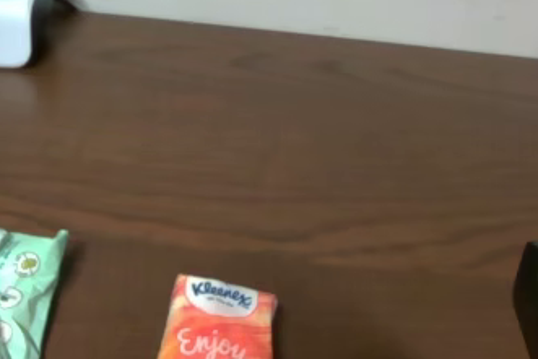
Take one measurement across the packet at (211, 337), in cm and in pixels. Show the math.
Physical size ≈ 4.7 cm
Edge pixels: (164, 336), (271, 340)
Size in pixels = sqrt((271 - 164)^2 + (340 - 336)^2) = 107 px
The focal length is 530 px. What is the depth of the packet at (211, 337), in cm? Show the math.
Depth = focal length * physical size / size in pixels = 530 * 4.7 / 107 = 23.3 cm
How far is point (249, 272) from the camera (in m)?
0.305
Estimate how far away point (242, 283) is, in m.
0.297
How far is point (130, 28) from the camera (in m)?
0.576
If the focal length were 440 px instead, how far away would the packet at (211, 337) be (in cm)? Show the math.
Depth = focal length * physical size / size in pixels = 440 * 4.7 / 107 = 19.3 cm
